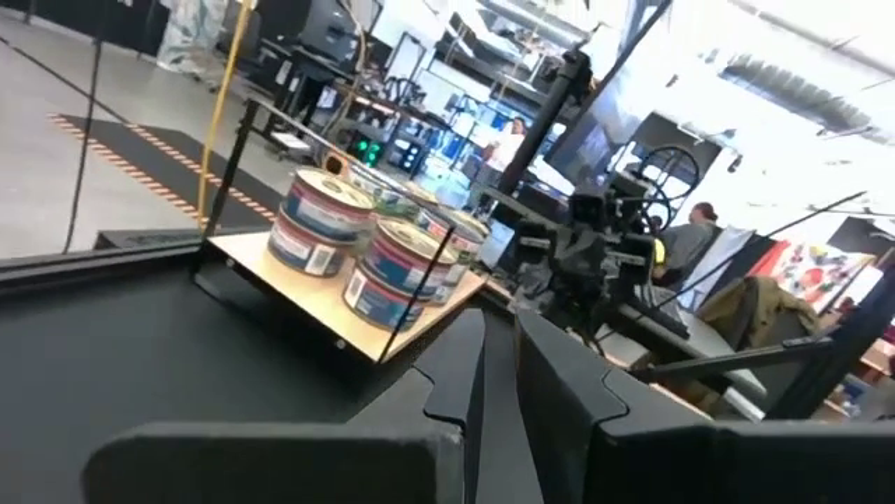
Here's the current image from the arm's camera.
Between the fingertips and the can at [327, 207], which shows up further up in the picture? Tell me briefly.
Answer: The can at [327, 207] is further up in the picture.
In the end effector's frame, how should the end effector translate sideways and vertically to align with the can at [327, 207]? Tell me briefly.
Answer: You'd move 4.9 inches left and 1.8 inches down.
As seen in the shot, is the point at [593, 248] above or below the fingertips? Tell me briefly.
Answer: The point at [593, 248] appears above the fingertips in the shot.
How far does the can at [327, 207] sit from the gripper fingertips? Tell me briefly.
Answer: Around 13.5 inches, I'd say.
